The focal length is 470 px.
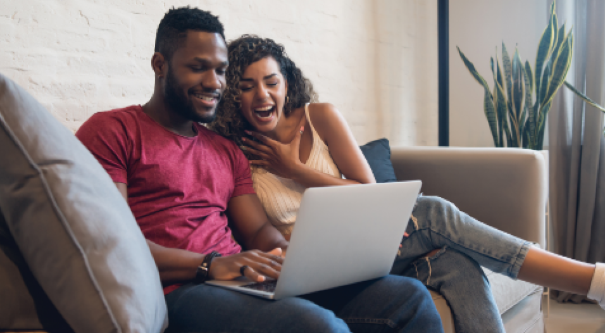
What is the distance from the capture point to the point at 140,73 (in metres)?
1.57

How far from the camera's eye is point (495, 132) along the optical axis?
2.58 m

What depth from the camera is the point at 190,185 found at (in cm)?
120

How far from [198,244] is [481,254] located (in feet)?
2.51

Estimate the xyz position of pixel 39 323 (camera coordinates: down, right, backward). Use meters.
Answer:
(0.24, -0.40, -0.72)

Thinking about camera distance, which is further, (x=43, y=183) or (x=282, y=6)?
(x=282, y=6)

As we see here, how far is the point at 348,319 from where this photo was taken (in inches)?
41.4

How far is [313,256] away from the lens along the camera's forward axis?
34.4 inches

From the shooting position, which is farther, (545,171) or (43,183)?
(545,171)

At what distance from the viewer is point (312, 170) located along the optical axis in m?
1.52

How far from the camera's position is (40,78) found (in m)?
1.32

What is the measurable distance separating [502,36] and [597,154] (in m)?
0.88

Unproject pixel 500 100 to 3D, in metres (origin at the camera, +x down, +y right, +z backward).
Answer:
(-0.35, 1.06, -2.53)

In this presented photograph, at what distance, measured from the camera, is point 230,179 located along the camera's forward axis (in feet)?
4.41

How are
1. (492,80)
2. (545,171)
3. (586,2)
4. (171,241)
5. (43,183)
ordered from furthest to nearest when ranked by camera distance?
(492,80)
(586,2)
(545,171)
(171,241)
(43,183)

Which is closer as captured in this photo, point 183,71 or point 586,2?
point 183,71

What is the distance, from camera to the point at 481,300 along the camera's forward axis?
1.26 m

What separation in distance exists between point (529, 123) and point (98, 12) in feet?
6.79

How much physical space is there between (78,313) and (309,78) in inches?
67.8

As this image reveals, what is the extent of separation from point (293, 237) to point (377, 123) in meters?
1.95

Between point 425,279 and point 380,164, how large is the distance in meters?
0.66

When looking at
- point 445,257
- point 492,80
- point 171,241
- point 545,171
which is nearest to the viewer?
point 171,241

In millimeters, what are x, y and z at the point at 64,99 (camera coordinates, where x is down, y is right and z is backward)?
(-195, -694, -1379)
